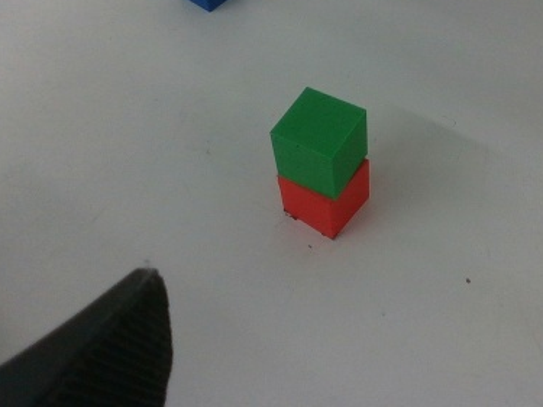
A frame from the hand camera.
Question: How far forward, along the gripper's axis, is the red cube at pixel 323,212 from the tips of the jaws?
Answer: 34.6 centimetres

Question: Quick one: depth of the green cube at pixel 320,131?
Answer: 45.1 centimetres

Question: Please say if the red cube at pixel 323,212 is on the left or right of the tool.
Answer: left

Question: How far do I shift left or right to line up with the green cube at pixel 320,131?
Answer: 1.6 centimetres to the left

